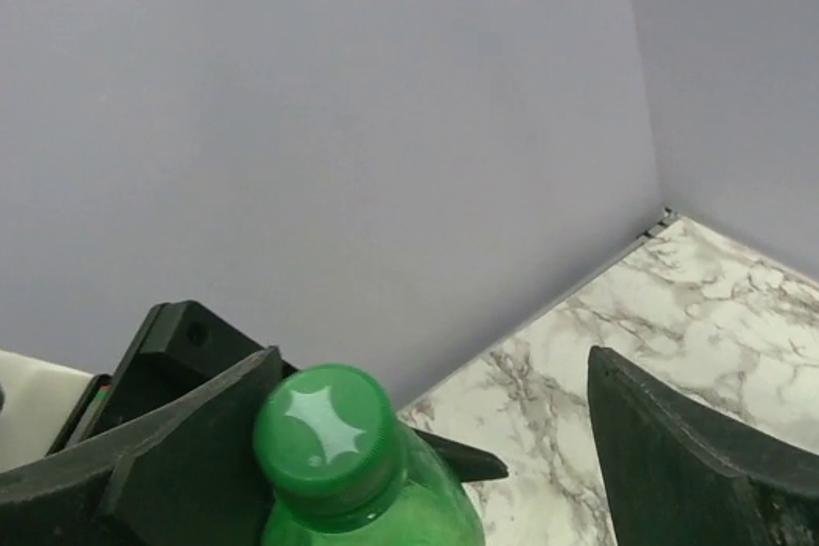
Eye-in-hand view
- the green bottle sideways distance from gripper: 1.5 centimetres to the left
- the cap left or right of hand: Left
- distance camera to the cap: 11.9 centimetres
